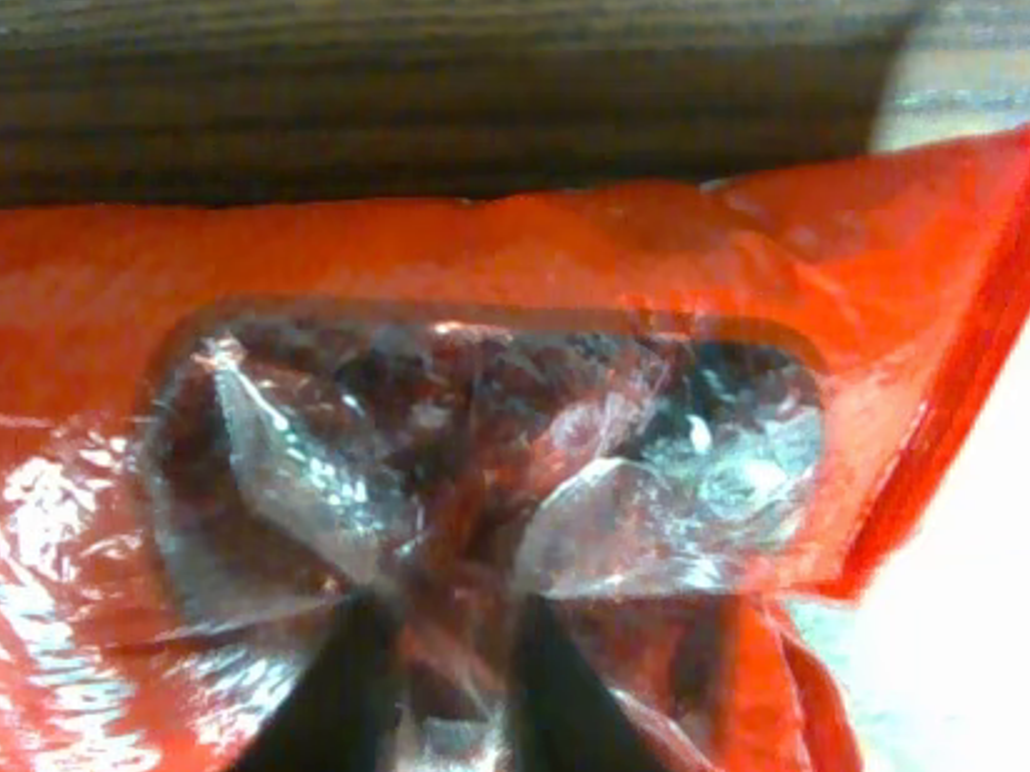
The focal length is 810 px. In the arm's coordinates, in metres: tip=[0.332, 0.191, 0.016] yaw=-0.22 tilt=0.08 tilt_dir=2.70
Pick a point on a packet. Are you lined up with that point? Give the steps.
Packet: at (86, 435)
Going straight down, the gripper lands at: (445, 636)
Offset right in the image ≈ -0.032 m
Offset up in the image ≈ 0.031 m
Image right, in the arm's axes = (cos(yaw), sin(yaw)) = (cos(-0.22), sin(-0.22)) = (0.976, -0.218)
Image up, in the arm's axes = (-sin(yaw), cos(yaw)) = (0.218, 0.976)
Move = offset right * image right + offset up * image up = -0.032 * (0.976, -0.218) + 0.031 * (0.218, 0.976) = (-0.024, 0.037) m
New position = tip + move = (0.332, 0.191) + (-0.024, 0.037) = (0.308, 0.228) m
Distance to move = sqrt((-0.024)^2 + 0.037^2) = 0.044 m
Lined up (within 0.02 m)? 0.044 >= 0.02, so no
